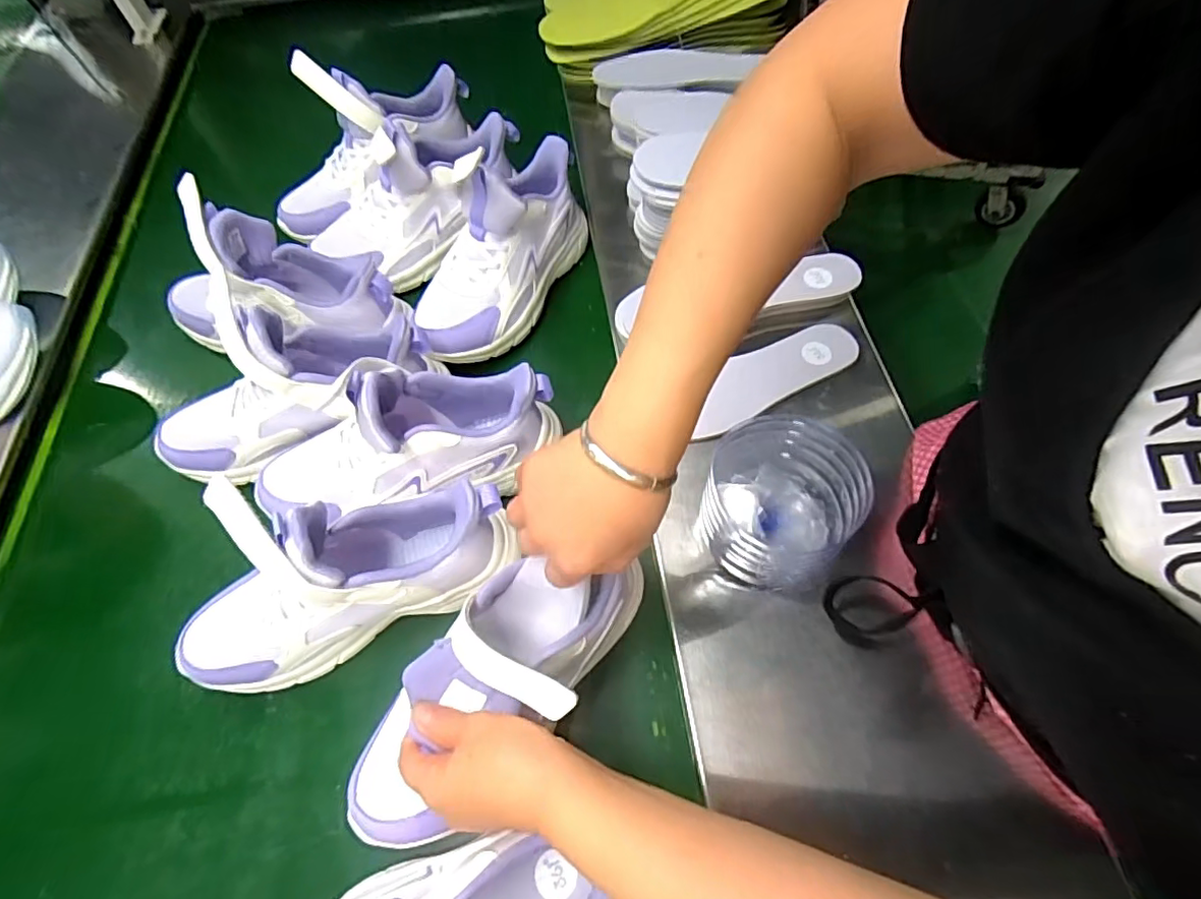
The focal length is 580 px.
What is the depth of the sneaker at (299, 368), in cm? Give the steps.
Edge pixels: (154, 449), (443, 368)
Actual size across the line of sight ≈ 24.9 cm
Apparent size = √((443 - 154)² + (449 - 368)²) = 300 px
Distance from the camera = focal length × actual size / apparent size = 580 × 24.9 / 300 = 48.1 cm
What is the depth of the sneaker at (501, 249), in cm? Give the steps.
Edge pixels: (562, 136), (462, 363)
Actual size across the line of sight ≈ 24.3 cm
Apparent size = √((562 - 462)² + (363 - 136)²) = 248 px
Distance from the camera = focal length × actual size / apparent size = 580 × 24.3 / 248 = 56.8 cm
